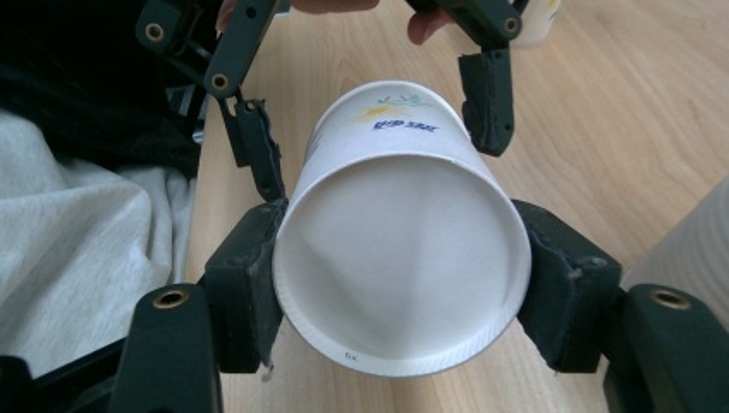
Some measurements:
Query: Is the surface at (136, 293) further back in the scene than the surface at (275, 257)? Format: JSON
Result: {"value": true}
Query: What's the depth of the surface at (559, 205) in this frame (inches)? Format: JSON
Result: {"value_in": 8.8}
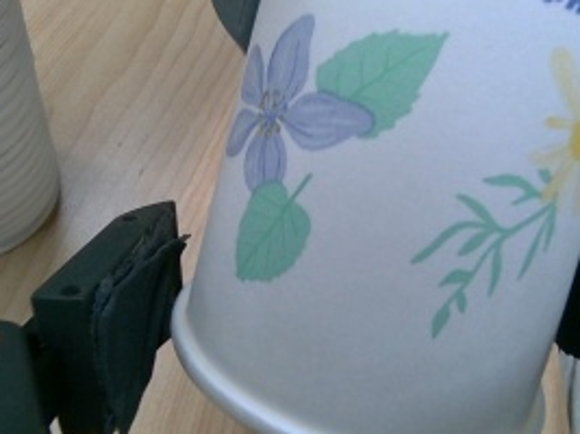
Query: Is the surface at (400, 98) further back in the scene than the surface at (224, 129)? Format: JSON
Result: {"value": false}
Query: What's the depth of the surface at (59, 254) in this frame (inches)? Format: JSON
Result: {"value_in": 7.2}
